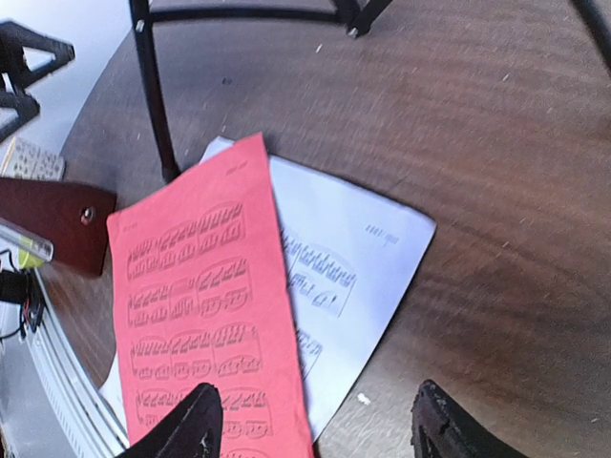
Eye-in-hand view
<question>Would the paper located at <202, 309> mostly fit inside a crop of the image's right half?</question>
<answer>No</answer>
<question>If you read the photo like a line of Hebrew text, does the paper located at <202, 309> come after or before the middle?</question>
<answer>After</answer>
